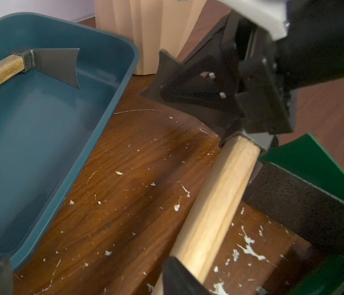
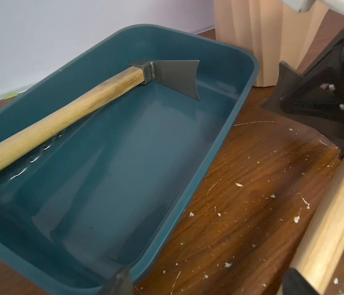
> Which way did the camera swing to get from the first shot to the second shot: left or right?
left
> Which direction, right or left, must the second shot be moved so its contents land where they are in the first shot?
left
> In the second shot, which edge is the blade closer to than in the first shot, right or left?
right
